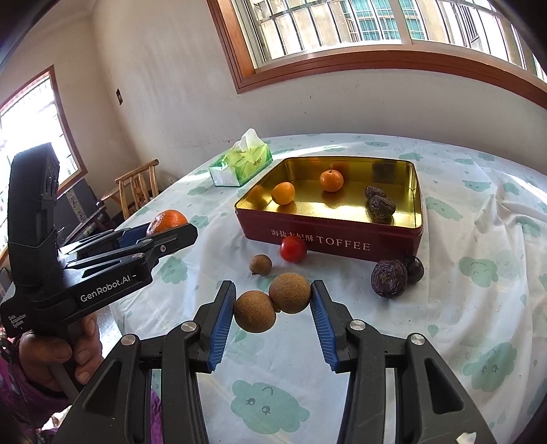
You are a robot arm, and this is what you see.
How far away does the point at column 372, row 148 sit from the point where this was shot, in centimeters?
The depth is 46 cm.
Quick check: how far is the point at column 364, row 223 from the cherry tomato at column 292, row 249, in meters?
Approximately 0.08 m.
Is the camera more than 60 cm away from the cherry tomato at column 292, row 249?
No.
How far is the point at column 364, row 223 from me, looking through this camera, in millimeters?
I'd say 191 mm.
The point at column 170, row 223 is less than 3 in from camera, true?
No.
